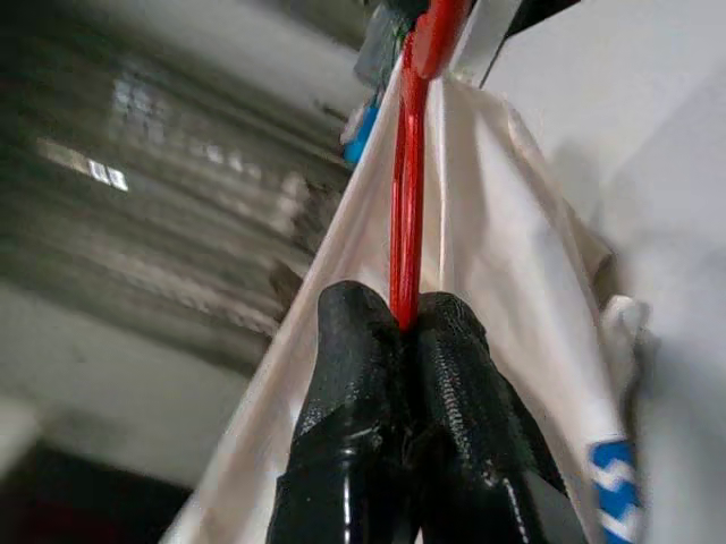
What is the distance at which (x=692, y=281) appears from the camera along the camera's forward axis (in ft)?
0.704

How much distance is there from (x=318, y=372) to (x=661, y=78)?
1.127 feet

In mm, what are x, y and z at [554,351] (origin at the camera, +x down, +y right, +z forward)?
(40, 94, 224)

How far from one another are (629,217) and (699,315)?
0.088 meters

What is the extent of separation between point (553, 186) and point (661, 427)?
0.139m

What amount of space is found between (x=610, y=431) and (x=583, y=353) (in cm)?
3.6

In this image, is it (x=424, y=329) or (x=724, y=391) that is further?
(x=724, y=391)

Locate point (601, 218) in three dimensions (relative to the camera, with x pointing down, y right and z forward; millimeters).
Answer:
(-34, 155, 297)

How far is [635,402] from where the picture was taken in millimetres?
213

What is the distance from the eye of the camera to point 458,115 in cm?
23.8

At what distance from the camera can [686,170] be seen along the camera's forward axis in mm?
249

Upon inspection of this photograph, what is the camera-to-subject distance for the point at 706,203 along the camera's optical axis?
22.8cm

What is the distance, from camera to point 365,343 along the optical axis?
2.68 inches

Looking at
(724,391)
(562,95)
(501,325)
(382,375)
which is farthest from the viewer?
(562,95)

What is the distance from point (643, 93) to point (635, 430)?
0.768 ft

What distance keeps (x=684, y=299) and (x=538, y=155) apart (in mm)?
111

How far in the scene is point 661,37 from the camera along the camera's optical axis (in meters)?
0.326

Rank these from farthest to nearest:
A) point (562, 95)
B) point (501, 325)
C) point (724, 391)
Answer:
point (562, 95) → point (501, 325) → point (724, 391)

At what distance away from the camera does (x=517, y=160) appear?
0.833 feet

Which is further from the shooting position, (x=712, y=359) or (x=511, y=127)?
(x=511, y=127)

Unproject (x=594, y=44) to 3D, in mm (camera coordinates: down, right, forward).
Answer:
(-206, 212, 416)

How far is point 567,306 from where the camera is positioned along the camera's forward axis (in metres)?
0.228

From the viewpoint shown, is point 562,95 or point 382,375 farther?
point 562,95
